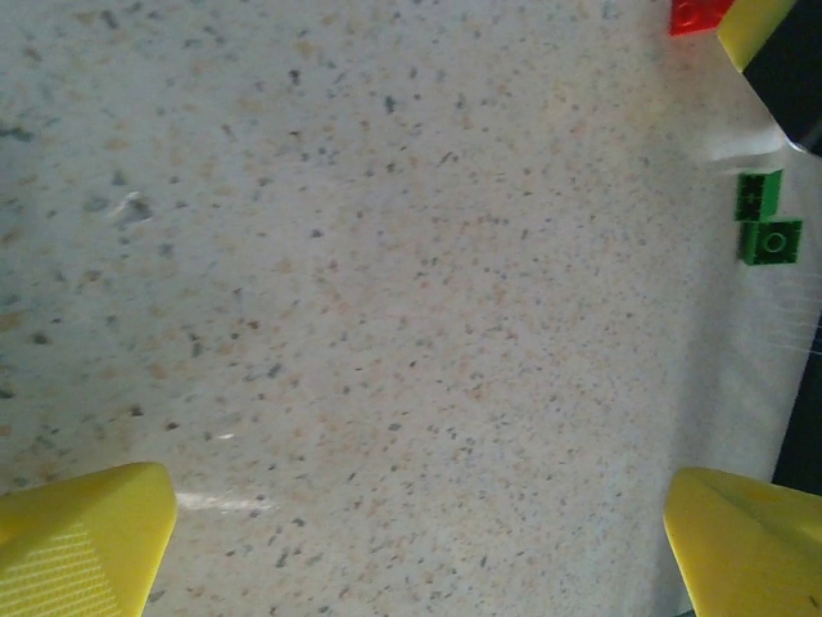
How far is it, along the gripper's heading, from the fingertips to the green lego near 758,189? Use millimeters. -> 261
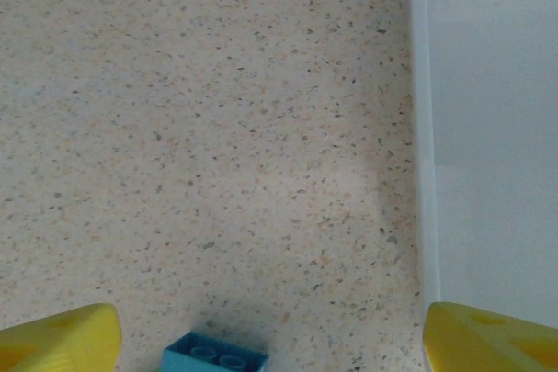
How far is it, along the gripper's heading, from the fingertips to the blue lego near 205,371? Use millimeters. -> 44
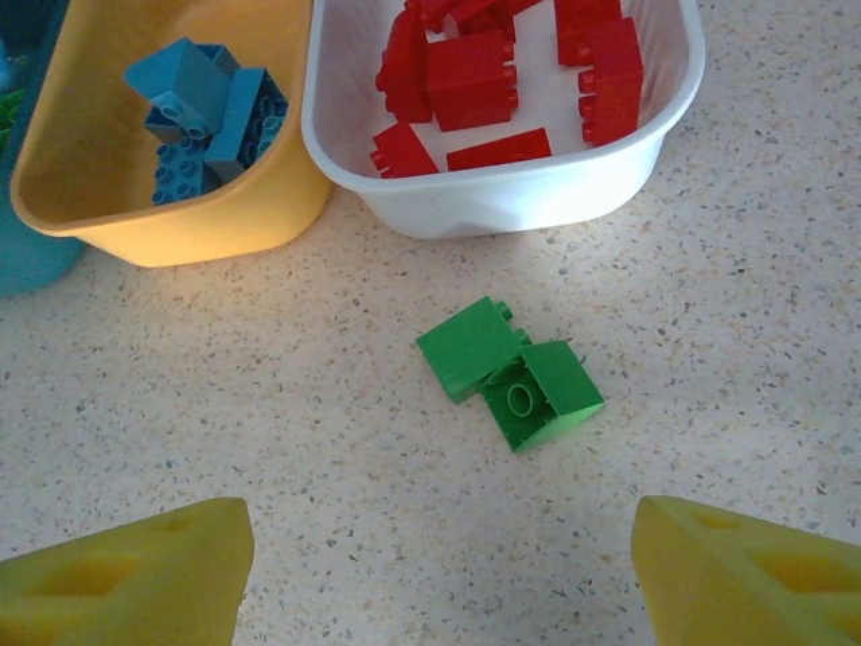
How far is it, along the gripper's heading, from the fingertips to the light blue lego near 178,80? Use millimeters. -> 222
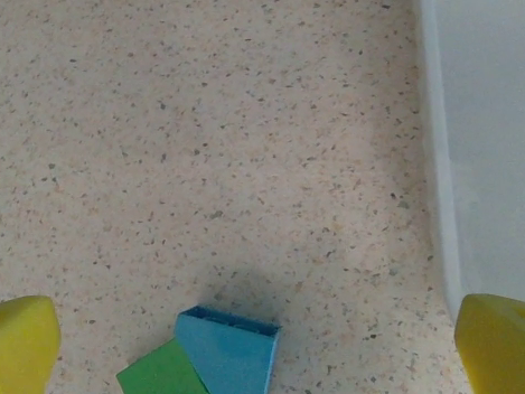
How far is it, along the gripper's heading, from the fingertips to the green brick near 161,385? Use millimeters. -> 75
